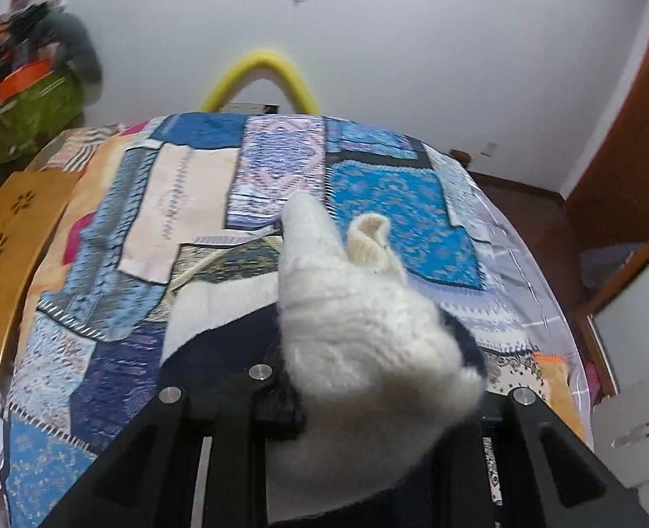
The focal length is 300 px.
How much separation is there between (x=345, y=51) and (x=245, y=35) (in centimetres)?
44.1

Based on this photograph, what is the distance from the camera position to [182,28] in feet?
2.927

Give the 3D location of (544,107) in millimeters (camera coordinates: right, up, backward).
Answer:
(1264, 890, -1229)

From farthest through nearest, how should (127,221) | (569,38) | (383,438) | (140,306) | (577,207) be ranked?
(577,207), (569,38), (127,221), (140,306), (383,438)

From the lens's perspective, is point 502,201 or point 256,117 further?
point 502,201

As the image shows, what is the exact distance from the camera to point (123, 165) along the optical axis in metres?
0.473

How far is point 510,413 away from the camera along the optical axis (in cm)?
6.1

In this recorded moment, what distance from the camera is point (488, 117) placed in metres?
1.322

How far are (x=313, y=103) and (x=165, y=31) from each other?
80.3cm

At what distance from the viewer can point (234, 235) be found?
1.543ft

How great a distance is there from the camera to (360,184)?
1.754 feet

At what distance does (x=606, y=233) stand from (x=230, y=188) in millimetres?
2136

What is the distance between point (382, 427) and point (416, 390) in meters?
0.014

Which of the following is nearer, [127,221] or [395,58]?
[127,221]

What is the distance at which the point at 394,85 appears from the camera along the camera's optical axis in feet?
3.935

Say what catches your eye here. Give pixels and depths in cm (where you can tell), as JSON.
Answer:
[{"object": "patchwork bedspread", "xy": [190, 218], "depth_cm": 47.6}, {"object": "yellow foam arch", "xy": [261, 80], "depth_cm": 114.3}, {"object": "cream cuff", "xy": [369, 237]}]

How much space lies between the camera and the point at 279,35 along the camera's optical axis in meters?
0.991

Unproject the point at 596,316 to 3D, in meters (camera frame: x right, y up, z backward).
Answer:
(1.226, -0.278, -0.945)
